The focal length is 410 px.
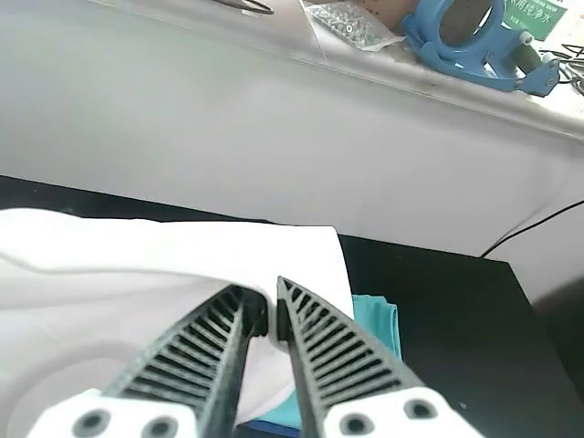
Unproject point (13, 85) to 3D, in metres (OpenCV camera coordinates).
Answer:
(-0.292, -0.135, 0.414)

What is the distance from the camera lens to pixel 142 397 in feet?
0.267

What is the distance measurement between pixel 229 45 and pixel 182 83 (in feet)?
0.218

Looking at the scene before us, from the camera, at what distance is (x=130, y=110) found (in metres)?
0.437

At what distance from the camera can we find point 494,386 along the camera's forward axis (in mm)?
485

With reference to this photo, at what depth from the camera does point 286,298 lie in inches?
4.70

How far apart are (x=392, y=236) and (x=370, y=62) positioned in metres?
0.279

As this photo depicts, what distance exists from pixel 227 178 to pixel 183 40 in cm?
17.2

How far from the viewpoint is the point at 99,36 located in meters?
0.378

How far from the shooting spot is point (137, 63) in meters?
0.397

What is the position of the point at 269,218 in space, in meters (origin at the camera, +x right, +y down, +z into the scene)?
(-0.045, -0.001, 0.564)

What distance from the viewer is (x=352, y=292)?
522mm

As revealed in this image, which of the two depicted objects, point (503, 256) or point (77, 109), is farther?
point (503, 256)

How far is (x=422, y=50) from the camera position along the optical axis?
39.1 cm

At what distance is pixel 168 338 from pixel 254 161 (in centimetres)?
40.5

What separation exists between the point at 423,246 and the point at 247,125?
324 mm

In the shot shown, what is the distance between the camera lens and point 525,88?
1.356 feet

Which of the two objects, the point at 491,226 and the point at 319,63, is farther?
the point at 491,226

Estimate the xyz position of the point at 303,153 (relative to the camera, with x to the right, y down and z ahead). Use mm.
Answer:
(1, -77, 481)

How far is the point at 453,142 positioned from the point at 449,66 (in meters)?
0.099
